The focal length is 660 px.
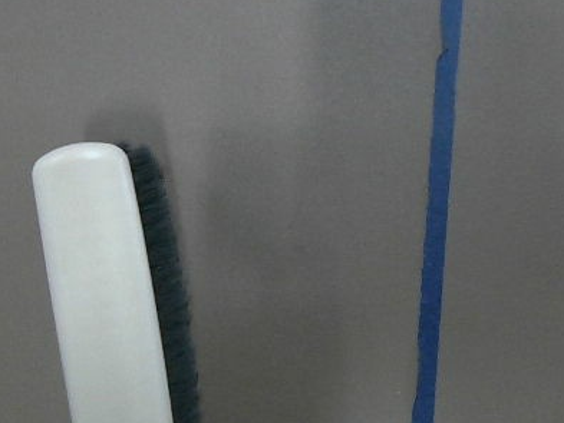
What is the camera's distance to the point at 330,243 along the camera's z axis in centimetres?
30.7

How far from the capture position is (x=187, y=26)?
314 millimetres

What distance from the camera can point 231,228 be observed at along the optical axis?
1.024ft

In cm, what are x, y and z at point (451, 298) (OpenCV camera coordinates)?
(7.8, 4.0, 30.0)

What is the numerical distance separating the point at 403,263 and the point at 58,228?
0.15 m

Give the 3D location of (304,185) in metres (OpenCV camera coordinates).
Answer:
(0.011, -0.012, 0.308)

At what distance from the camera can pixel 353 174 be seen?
30.5 cm

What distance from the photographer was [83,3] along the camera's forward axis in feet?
1.05

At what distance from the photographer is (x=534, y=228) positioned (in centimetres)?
29.5

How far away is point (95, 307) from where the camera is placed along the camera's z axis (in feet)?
0.90

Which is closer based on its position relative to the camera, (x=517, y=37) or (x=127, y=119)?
(x=517, y=37)

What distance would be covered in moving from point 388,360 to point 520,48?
15.5 centimetres

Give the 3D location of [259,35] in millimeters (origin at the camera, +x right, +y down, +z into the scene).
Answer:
(-11, -82, 310)

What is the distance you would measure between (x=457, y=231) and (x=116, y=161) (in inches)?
5.99

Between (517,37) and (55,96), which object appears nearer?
(517,37)

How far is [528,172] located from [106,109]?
19.8 cm

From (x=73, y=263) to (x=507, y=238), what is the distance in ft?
0.62

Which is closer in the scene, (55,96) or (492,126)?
(492,126)

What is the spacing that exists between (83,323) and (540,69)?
0.23 m

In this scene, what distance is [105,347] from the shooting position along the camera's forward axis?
0.27 metres

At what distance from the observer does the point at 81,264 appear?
274mm
